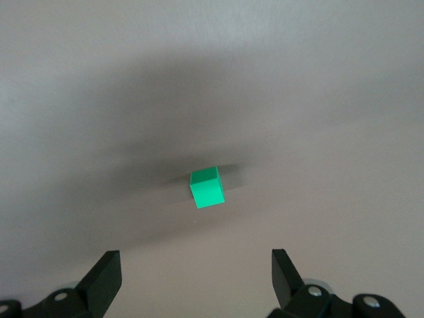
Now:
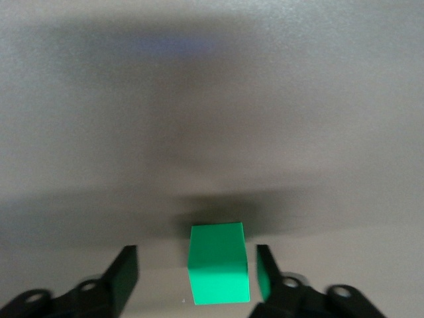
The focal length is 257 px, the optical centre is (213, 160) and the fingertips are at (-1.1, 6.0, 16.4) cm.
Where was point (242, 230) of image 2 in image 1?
[216, 169]
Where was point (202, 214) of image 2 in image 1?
[194, 165]
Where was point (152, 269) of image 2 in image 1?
[170, 204]
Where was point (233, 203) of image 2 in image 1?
[211, 157]
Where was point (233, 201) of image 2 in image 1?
[211, 155]
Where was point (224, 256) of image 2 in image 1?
[206, 178]
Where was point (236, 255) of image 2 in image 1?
[213, 177]
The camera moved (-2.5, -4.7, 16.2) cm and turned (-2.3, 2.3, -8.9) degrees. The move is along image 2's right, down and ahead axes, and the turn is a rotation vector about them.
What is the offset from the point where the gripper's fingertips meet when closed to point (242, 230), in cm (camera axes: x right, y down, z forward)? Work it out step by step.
Match in image 1: (216, 169)
Lens distortion: small
With the camera's turn undone = (216, 169) rotated by (2.3, -2.3, 8.9) degrees = (205, 158)
Disparity in y = 158 - 230 = -72 px
Pixels from centre = 158 - 160 = -2 px
Depth = (focal length · move down - pixels from centre · move ahead) / disparity = (257 · (-4.7) - (-2) · 16.2) / (-72) = (-1207.9 - (-32.4)) / (-72) = -1175.5 / (-72) = 16.3 cm
Right of the camera = (x - centre x) · depth / focal length = (242 - 213) · 16.3 / 257 = 1.8 cm
Down from the camera = (y - centre y) · depth / focal length = (230 - 160) · 16.3 / 257 = 4.4 cm
From the fingertips = (right, down, depth) - fingertips = (1.8, 4.4, 16.3) - (-1.1, 6.0, 16.4) = (2.9, -1.6, -0.1) cm
Would the fingertips close on that exact spot? maybe
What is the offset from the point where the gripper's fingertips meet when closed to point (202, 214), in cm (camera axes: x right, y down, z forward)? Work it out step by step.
Match in image 1: (194, 165)
Lens distortion: small
With the camera's turn undone = (194, 165) rotated by (2.3, -2.3, 8.9) degrees = (184, 151)
Disparity in y = 151 - 214 = -63 px
Pixels from centre = 151 - 160 = -9 px
Depth = (focal length · move down - pixels from centre · move ahead) / disparity = (257 · (-4.7) - (-9) · 16.2) / (-63) = (-1207.9 - (-145.8)) / (-63) = -1062.1 / (-63) = 16.9 cm
Right of the camera = (x - centre x) · depth / focal length = (202 - 213) · 16.9 / 257 = -0.7 cm
Down from the camera = (y - centre y) · depth / focal length = (214 - 160) · 16.9 / 257 = 3.6 cm
From the fingertips = (right, down, depth) - fingertips = (-0.7, 3.6, 16.9) - (-1.1, 6.0, 16.4) = (0.4, -2.4, 0.5) cm
Would the fingertips close on that exact spot? no
